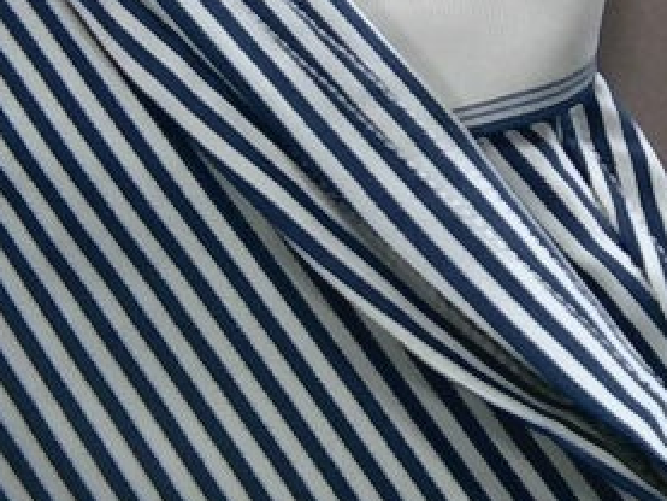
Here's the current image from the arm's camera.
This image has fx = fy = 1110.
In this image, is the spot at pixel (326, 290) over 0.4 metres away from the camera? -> no
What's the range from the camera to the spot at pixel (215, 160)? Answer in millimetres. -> 208 millimetres
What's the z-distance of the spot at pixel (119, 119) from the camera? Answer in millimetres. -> 220 millimetres
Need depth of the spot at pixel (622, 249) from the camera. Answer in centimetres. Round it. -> 20 centimetres
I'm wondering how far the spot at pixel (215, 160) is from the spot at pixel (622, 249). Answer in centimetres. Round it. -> 8 centimetres
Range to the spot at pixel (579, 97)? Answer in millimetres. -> 207 millimetres
